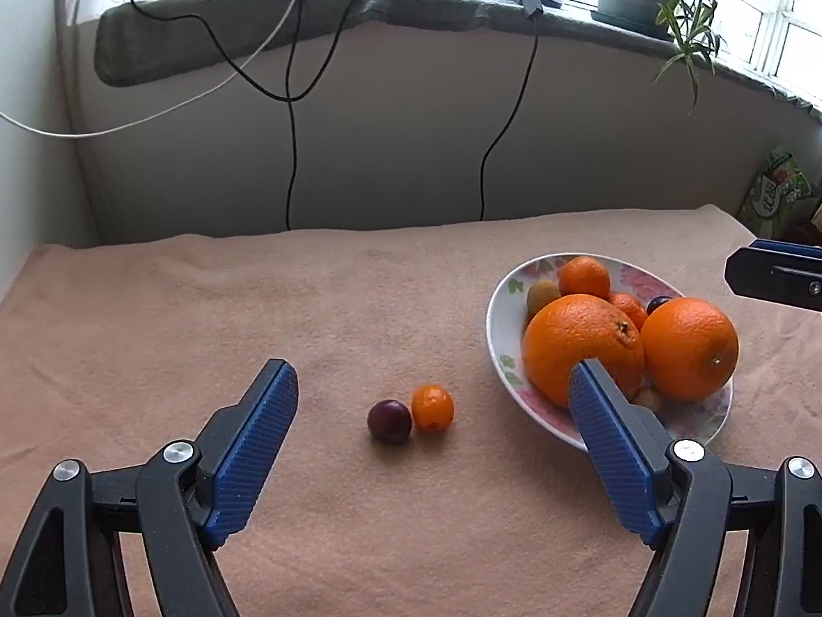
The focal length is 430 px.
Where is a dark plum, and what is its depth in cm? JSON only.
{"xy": [390, 420], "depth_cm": 20.8}
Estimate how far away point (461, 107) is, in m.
0.465
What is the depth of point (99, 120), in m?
0.349
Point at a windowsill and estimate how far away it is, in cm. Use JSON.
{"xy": [373, 3], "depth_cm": 37.0}
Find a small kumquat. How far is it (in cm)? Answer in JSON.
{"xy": [432, 408], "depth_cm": 21.5}
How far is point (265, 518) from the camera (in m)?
0.167
